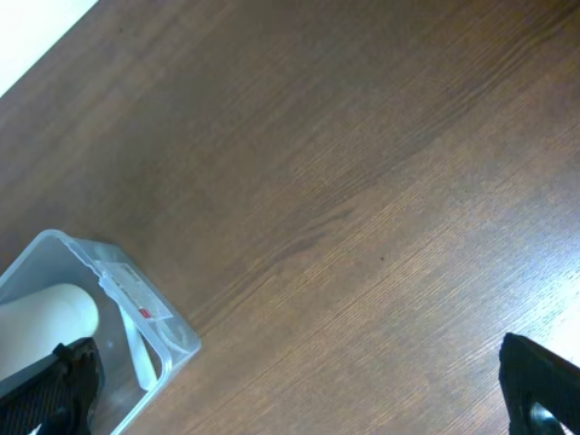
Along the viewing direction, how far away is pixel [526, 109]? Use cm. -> 39.0cm
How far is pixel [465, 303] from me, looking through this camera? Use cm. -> 38.3cm
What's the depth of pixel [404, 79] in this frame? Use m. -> 0.417m
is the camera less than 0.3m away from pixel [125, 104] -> No
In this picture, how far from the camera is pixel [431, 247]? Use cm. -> 39.5cm
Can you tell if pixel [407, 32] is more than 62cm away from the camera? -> No
